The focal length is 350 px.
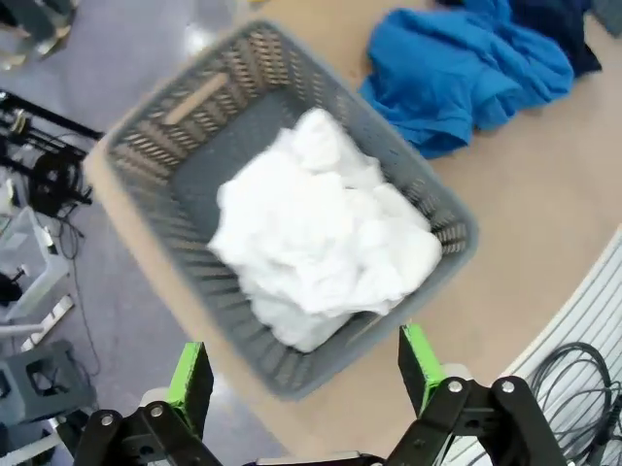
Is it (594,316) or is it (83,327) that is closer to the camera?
(594,316)

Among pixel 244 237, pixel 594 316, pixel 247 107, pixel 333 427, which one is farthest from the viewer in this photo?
pixel 594 316

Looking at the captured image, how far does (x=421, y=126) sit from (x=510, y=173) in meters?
0.134

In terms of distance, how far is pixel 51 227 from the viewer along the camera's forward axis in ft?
4.693

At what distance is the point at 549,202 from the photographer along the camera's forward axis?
14.94 inches

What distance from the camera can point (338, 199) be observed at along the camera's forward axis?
247mm

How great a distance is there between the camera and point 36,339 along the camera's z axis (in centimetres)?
134.7

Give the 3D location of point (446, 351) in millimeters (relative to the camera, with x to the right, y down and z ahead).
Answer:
(160, 134, 377)

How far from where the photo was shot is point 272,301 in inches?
13.62

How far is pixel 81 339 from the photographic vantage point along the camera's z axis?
1.358 m

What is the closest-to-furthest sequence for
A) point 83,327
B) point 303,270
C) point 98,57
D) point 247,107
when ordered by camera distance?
point 303,270, point 247,107, point 83,327, point 98,57

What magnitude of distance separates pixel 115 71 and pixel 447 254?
1.856 metres

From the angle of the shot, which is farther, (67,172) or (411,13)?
(67,172)

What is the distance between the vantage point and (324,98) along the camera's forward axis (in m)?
0.344

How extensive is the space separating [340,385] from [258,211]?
23.8 centimetres

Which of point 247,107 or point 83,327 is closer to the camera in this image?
point 247,107

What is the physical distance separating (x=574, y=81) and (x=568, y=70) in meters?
0.109

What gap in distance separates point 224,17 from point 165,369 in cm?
162.5

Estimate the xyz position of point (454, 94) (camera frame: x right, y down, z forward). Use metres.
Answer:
(0.158, -0.156, 0.341)

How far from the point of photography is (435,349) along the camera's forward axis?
379 mm

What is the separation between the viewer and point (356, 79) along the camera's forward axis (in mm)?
418

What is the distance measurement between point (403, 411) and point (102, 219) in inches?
58.54

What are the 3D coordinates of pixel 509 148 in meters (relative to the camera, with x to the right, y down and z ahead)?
(0.256, -0.115, 0.391)
